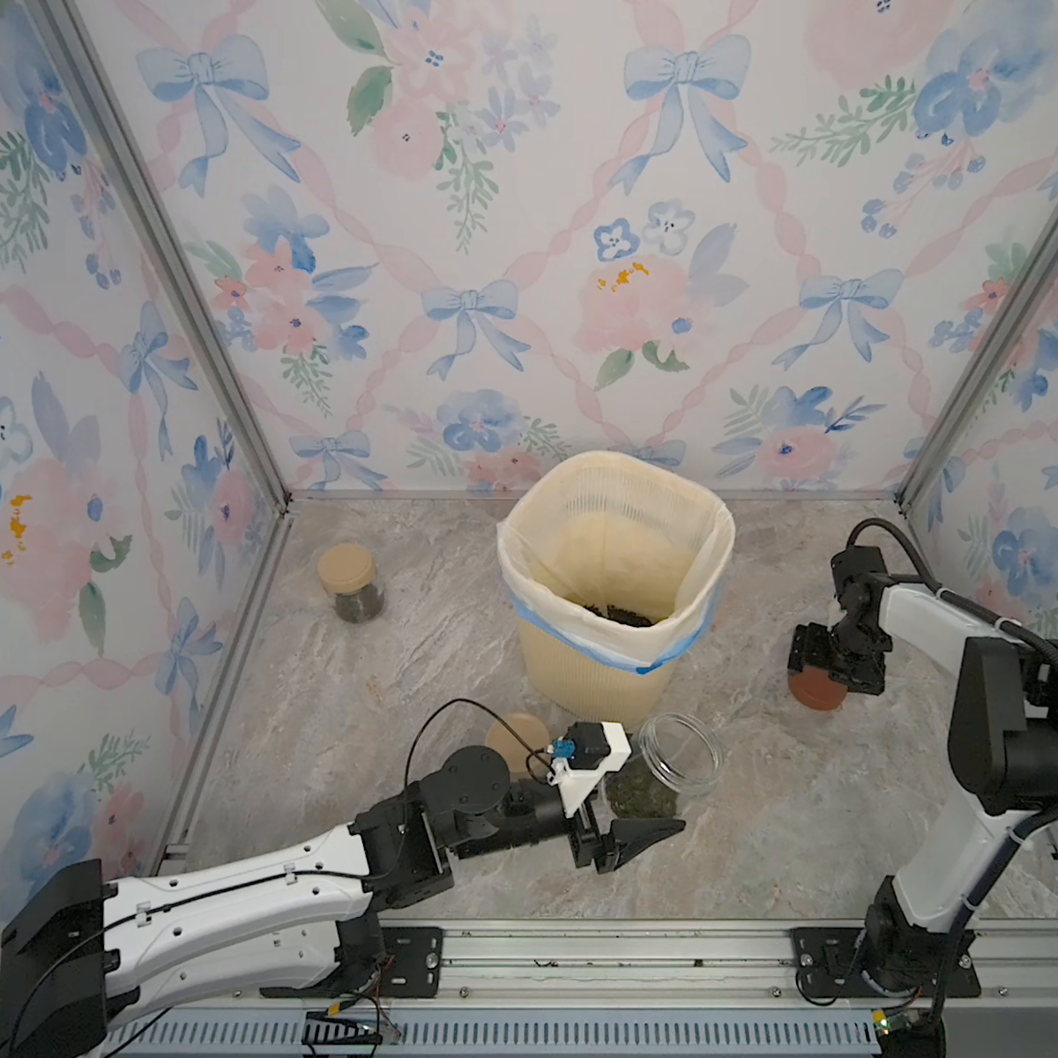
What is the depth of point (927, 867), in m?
0.627
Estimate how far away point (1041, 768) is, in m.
0.509
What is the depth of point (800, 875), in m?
0.823
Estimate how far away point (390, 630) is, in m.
1.054
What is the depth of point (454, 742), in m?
0.931
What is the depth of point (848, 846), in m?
0.846
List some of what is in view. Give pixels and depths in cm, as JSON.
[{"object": "translucent bin liner blue band", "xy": [617, 568], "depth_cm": 99.7}, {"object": "aluminium mounting rail", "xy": [673, 979], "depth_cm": 74.9}]
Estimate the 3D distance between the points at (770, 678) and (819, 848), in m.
0.244
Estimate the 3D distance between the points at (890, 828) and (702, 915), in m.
0.279
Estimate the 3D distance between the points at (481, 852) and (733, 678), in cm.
54.2
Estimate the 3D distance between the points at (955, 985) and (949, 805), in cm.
31.5
